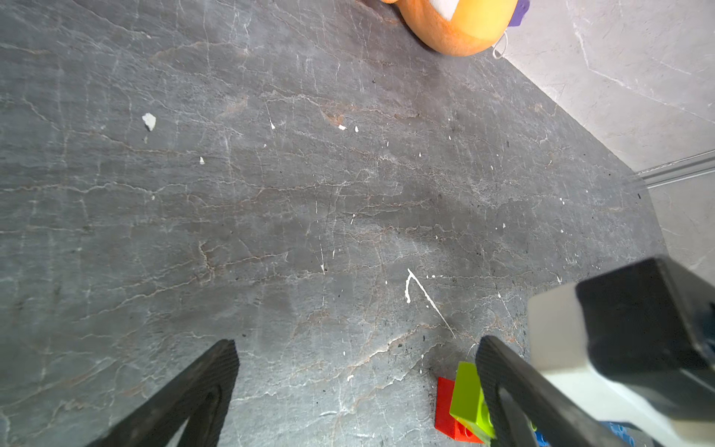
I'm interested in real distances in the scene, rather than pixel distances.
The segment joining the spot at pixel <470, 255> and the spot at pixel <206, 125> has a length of 9.7 in.
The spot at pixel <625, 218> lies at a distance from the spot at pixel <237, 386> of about 27.4 in.
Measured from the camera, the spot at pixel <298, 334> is 6.1 in away.
